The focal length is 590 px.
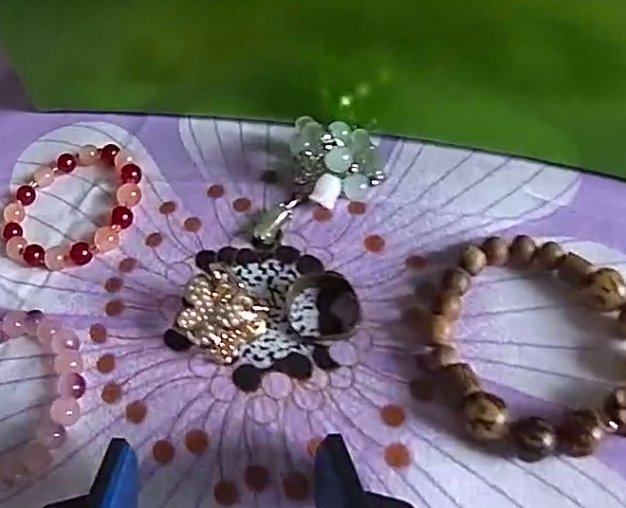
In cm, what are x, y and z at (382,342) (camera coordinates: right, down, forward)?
(1.8, 2.2, 14.9)

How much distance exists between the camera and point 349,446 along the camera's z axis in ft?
0.43

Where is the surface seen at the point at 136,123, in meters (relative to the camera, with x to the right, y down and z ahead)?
(-0.071, -0.054, 0.227)

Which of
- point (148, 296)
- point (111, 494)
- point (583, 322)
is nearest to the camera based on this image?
point (111, 494)

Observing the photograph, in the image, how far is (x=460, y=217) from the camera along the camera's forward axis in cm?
17.1

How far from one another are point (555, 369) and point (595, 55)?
3.41 inches

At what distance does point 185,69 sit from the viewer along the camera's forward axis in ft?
0.67

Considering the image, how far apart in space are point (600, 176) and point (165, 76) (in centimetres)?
15.8

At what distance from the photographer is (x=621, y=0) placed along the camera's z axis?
129 millimetres

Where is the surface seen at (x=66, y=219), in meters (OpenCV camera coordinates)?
(-0.087, -0.014, 0.196)

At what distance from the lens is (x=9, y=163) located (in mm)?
225

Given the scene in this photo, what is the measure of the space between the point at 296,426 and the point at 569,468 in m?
0.07

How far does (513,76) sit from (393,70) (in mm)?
38

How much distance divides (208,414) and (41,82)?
174 millimetres

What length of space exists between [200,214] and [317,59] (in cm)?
6.3

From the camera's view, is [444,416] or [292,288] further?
[292,288]

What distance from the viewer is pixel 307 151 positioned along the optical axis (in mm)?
185

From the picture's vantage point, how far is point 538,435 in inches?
4.62

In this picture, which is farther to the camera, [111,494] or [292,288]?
[292,288]

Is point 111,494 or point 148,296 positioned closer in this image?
point 111,494

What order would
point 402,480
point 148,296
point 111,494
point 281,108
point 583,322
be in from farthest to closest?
point 281,108 > point 148,296 > point 583,322 > point 402,480 > point 111,494

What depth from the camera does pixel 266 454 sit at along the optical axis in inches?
5.20

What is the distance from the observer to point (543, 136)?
0.17 meters
